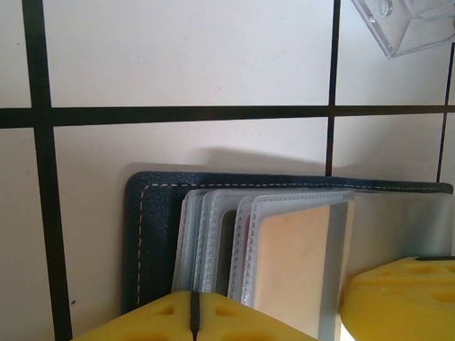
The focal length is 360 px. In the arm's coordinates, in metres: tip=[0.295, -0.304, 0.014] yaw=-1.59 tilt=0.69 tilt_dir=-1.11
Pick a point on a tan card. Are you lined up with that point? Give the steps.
Tan card: at (292, 264)
Going straight down, the gripper lands at: (176, 297)
Error right in the picture ≈ 0.032 m
Error up in the picture ≈ 0.007 m
Picture right, in the arm's axes = (cos(yaw), sin(yaw)) = (cos(-1.59), sin(-1.59)) = (-0.019, -1.000)
Picture up, in the arm's axes = (-sin(yaw), cos(yaw)) = (1.000, -0.019)
Move = error right · picture right + error up · picture up = 0.032 · (-0.019, -1.000) + 0.007 · (1.000, -0.019) = (0.006, -0.032) m
Target = tip + move = (0.295, -0.304) + (0.006, -0.032) = (0.301, -0.336) m
Distance to move = √(0.006² + (-0.032)²) = 0.033 m
Lined up (within 0.02 m)? 0.033 ≥ 0.02, so no
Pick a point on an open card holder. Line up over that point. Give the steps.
Open card holder: at (148, 233)
Going straight down, the gripper lands at: (176, 297)
Error right in the picture ≈ -0.010 m
Error up in the picture ≈ 0.022 m
Picture right, in the arm's axes = (cos(yaw), sin(yaw)) = (cos(-1.59), sin(-1.59)) = (-0.019, -1.000)
Picture up, in the arm's axes = (-sin(yaw), cos(yaw)) = (1.000, -0.019)
Move = error right · picture right + error up · picture up = -0.010 · (-0.019, -1.000) + 0.022 · (1.000, -0.019) = (0.022, 0.010) m
Target = tip + move = (0.295, -0.304) + (0.022, 0.010) = (0.317, -0.294) m
Distance to move = √(0.022² + 0.010²) = 0.024 m
Lined up before moving (within 0.02 m)? 0.024 ≥ 0.02, so no
